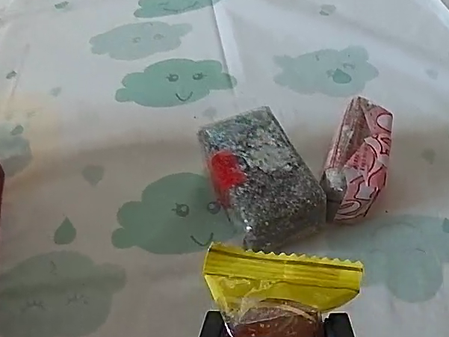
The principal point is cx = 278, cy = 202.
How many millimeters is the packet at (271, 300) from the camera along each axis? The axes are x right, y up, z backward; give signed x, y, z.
[-2, -22, -112]
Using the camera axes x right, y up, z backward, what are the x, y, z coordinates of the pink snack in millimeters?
[33, 21, -188]
